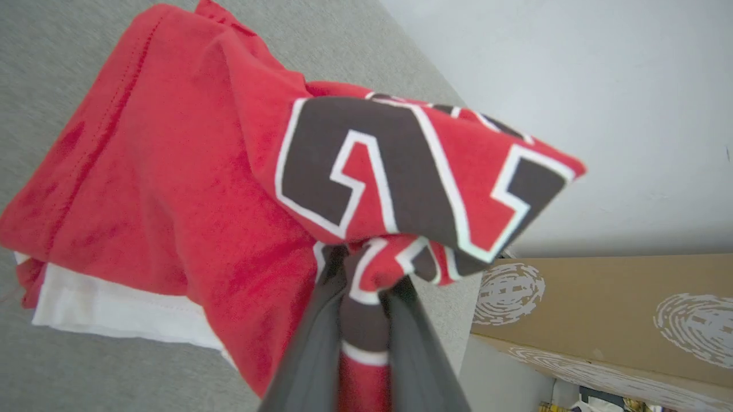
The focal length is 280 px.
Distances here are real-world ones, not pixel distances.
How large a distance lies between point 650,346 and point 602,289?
132 millimetres

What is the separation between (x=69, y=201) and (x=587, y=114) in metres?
0.60

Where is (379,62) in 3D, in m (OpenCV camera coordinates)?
(0.011, -0.163, 0.274)

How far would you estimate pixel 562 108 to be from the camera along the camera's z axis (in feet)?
1.46

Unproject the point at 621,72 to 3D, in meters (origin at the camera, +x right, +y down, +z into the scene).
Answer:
(0.347, -0.214, 0.372)

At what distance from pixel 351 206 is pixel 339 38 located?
24.2 cm

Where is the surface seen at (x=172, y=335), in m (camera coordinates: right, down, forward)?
(-0.112, 0.061, 0.159)

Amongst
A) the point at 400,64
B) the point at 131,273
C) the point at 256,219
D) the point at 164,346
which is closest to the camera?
the point at 256,219

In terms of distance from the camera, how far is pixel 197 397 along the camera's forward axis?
16.7 centimetres

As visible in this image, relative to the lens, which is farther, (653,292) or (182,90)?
(653,292)

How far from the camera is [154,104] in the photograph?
0.11 metres

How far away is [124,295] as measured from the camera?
5.68 inches

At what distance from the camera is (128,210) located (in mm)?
122

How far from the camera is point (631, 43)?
342 millimetres

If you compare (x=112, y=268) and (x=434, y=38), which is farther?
(x=434, y=38)

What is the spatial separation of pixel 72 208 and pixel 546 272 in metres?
0.83

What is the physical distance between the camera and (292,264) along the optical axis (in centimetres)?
9.2

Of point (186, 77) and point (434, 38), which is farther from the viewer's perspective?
point (434, 38)

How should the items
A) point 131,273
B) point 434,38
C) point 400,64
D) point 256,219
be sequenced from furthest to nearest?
1. point 434,38
2. point 400,64
3. point 131,273
4. point 256,219

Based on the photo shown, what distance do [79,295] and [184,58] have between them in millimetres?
126

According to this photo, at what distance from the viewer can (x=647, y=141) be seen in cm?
43.0

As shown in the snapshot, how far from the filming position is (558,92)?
427 mm

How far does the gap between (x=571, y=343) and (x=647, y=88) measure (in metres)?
0.49
